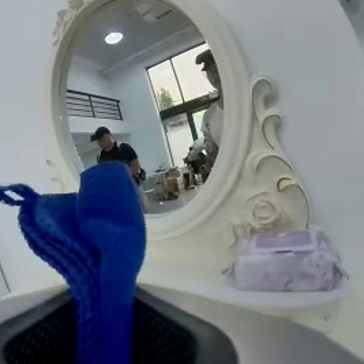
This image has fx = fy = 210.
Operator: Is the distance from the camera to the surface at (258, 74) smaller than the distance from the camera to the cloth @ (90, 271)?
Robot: no
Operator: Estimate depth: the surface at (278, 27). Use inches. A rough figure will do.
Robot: 14 in
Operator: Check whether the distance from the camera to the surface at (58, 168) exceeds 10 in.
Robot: yes
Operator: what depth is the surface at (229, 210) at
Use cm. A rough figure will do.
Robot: 41 cm
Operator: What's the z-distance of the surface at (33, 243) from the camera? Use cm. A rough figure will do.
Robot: 8 cm
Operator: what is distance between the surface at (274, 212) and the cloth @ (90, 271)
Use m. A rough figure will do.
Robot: 0.36 m
